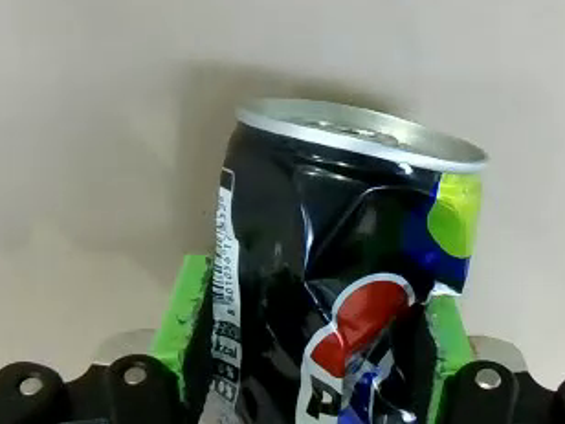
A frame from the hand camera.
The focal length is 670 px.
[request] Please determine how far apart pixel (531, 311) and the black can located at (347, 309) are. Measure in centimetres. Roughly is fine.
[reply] 9 cm
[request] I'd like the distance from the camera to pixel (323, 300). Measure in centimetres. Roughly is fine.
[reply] 13 cm
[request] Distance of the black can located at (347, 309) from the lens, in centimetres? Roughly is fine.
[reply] 13 cm
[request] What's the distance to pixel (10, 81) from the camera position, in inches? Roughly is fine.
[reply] 5 in
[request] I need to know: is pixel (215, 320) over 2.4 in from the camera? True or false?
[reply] True
